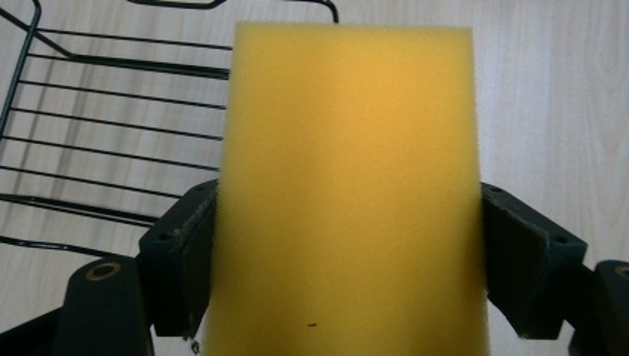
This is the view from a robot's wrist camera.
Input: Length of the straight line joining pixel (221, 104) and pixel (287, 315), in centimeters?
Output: It comes to 17.3 cm.
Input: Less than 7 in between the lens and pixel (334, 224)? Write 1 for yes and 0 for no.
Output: 1
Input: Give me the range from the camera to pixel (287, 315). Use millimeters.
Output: The camera is 76 mm from pixel (287, 315).
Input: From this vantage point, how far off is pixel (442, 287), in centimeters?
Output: Pixel (442, 287) sits about 7.8 cm away.
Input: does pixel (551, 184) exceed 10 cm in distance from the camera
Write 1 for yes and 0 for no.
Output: 1
